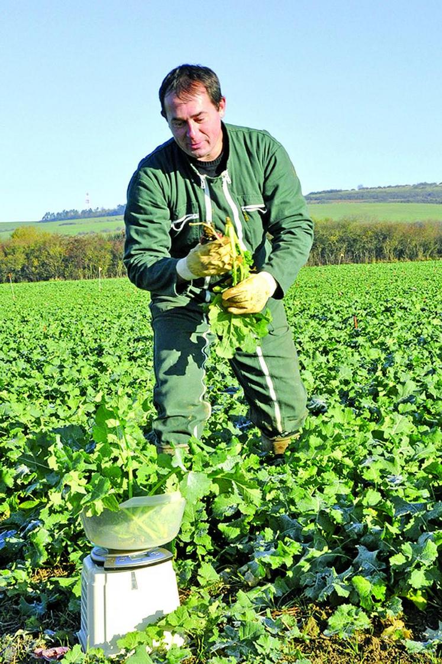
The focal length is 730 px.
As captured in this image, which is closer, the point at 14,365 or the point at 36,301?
the point at 14,365

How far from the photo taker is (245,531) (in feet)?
11.5

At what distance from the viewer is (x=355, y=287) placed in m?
24.7

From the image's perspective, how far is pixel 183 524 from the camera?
3471mm

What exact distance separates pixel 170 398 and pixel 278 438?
2.76ft

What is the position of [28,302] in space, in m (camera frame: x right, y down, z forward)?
(-7.62, -1.17, 28.88)

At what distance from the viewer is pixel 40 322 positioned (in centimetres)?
1789

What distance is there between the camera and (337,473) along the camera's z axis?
3.83 meters

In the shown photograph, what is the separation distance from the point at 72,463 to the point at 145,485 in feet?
0.99

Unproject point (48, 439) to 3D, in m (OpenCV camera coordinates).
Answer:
(-0.90, 0.56, 3.81)

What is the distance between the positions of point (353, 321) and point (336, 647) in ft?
33.5

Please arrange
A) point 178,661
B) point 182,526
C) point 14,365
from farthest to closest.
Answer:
point 14,365, point 182,526, point 178,661

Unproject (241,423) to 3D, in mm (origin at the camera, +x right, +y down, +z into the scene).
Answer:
(159, 701, 5605)

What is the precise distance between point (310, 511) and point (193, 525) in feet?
1.96

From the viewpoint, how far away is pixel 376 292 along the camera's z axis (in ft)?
68.5

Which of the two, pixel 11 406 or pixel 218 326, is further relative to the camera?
pixel 11 406

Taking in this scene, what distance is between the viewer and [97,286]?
130ft

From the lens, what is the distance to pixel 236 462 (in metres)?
3.54

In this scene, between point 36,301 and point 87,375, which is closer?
point 87,375

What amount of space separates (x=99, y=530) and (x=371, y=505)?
125cm

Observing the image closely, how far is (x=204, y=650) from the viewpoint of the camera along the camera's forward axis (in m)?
2.68

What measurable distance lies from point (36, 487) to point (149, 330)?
10.1m

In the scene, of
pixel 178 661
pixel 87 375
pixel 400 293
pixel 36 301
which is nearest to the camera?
pixel 178 661
